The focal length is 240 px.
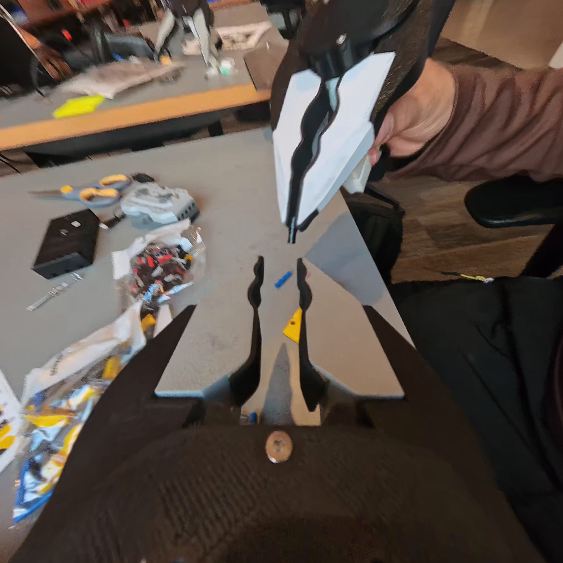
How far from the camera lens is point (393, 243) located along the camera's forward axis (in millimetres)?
721

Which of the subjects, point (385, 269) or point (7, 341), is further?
point (385, 269)

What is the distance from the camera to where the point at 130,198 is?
1.100 feet

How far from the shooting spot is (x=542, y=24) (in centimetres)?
246.4

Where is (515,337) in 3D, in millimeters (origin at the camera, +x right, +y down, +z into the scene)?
(270, 65, 273)

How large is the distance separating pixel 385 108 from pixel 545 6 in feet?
16.52

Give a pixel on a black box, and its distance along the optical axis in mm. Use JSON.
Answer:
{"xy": [67, 243], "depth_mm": 308}

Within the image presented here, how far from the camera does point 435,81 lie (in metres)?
0.17

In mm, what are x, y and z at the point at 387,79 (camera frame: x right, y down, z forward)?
(56, -106, 124)

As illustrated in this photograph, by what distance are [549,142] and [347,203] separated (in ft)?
1.57

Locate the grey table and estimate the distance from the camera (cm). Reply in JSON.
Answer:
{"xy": [231, 188], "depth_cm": 38.3}

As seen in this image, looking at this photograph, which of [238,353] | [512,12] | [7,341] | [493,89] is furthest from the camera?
[512,12]

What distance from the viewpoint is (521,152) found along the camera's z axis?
230mm

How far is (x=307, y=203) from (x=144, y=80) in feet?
1.93

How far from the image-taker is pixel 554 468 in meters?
0.22

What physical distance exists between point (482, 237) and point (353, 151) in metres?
1.33

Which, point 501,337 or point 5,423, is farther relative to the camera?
point 501,337

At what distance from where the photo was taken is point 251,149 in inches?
17.89

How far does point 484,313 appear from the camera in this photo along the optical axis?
29.9 centimetres

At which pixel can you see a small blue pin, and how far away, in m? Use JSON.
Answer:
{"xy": [283, 279], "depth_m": 0.257}
